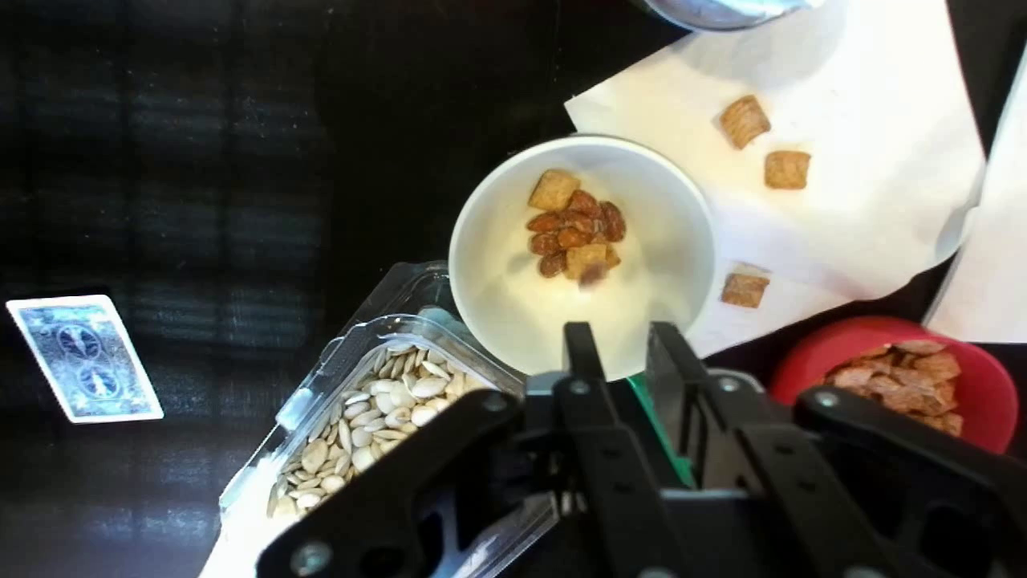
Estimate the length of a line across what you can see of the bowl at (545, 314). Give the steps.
Real size ~ 11.1 cm
Edges: (449, 248), (714, 264)
Size in pixels = sqrt((714 - 449)**2 + (264 - 248)**2) = 265 px
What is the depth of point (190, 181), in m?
0.31
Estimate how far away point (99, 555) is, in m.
0.43
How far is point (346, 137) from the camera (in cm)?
29.5
